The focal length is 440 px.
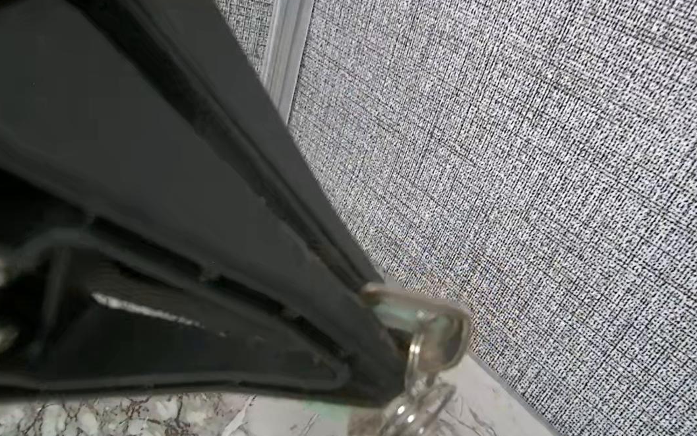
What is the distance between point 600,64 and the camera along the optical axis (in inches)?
16.53

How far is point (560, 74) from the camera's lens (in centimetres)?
44.8

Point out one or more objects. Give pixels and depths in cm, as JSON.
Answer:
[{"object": "flat silver key", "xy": [434, 321], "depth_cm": 8.2}]

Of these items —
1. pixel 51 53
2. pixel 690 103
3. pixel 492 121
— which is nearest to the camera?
pixel 51 53

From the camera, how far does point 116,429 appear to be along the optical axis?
13.36 inches

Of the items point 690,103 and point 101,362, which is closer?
point 101,362

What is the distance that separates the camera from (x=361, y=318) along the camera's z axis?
77mm

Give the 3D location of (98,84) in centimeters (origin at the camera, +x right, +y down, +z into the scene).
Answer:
(-2.8, -1.4, 5.5)

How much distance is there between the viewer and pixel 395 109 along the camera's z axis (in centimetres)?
61.2

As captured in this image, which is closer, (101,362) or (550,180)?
(101,362)

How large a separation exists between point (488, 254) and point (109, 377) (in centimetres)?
50.0

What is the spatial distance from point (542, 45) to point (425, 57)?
152 millimetres

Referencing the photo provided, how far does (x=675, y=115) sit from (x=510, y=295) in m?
0.245

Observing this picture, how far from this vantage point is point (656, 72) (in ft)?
1.267

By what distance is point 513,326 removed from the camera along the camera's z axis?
514mm

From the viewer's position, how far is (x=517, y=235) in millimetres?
503

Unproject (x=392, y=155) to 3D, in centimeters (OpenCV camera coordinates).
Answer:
(6.5, -8.0, 62.7)

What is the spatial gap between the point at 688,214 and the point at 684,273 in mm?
53
